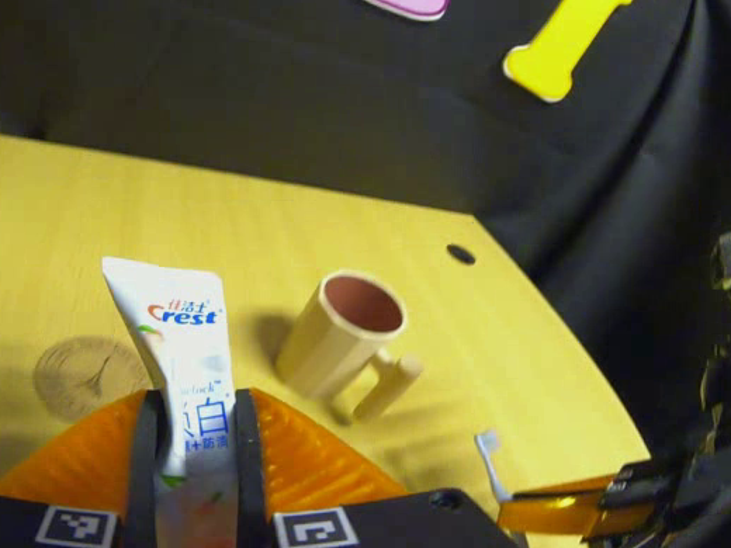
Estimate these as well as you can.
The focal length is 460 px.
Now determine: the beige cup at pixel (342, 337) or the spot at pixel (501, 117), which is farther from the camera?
The spot at pixel (501, 117)
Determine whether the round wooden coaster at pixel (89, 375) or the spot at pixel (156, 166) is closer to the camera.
The round wooden coaster at pixel (89, 375)
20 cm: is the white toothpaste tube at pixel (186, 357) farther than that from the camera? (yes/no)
No
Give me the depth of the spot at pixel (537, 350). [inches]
Approximately 25.5 in
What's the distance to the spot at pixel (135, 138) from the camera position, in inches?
Approximately 19.3 in
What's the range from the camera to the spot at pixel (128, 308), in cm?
Approximately 12.5 cm
